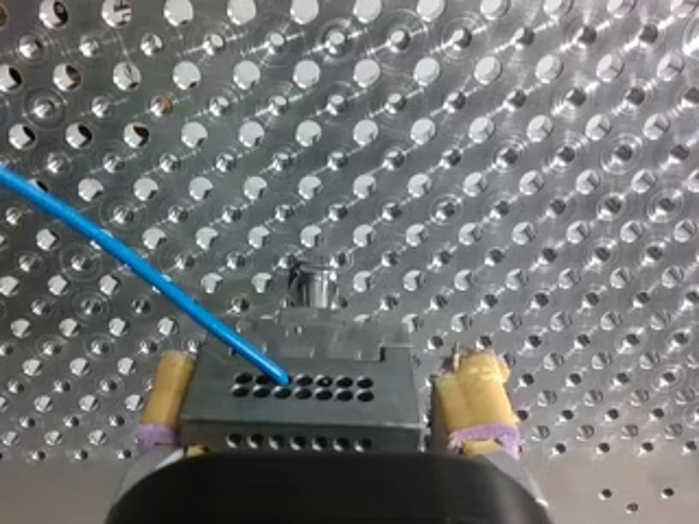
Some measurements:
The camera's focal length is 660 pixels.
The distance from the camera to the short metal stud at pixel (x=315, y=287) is 0.25 m.
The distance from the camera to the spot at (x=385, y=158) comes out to 0.24 m.
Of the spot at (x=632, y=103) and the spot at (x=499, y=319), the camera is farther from the spot at (x=499, y=319).
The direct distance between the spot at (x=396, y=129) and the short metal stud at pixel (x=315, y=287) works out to 0.07 m.
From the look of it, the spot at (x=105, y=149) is 0.23 m from the camera.
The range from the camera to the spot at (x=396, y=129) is 0.24 m.
